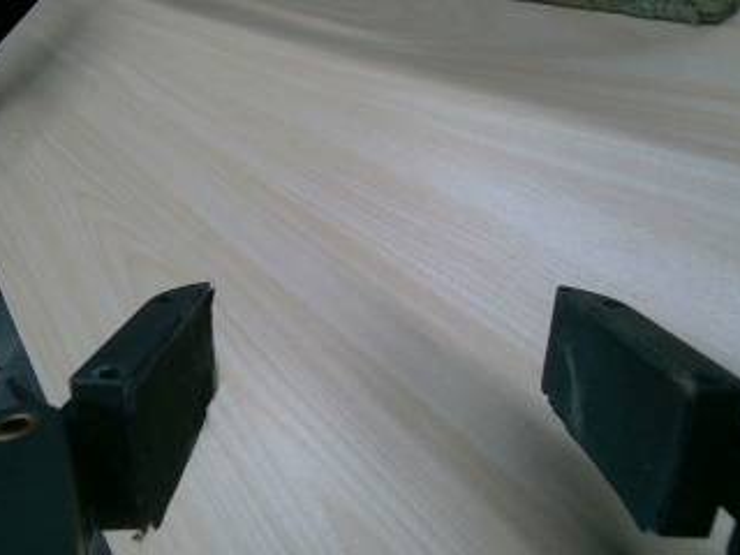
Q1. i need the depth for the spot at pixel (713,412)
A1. approx. 67 mm

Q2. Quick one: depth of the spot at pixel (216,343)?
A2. approx. 188 mm

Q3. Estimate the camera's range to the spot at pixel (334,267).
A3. approx. 179 mm

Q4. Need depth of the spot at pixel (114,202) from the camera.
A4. approx. 263 mm

